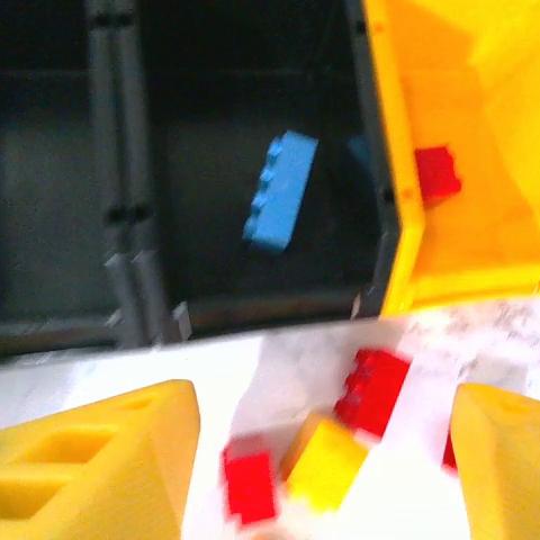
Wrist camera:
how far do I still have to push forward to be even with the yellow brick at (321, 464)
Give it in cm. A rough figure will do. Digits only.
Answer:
8
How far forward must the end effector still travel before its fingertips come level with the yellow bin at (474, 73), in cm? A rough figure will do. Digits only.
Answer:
27
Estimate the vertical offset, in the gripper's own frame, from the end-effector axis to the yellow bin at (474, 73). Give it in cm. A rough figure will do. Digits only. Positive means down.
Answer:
-4
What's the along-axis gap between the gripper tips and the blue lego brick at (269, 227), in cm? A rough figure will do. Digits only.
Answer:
15
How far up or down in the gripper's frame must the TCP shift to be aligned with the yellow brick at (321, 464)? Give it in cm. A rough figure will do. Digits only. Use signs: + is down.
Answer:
13
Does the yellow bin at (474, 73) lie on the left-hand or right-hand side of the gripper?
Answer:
right
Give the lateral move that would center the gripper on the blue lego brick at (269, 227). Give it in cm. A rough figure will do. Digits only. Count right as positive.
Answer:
-3
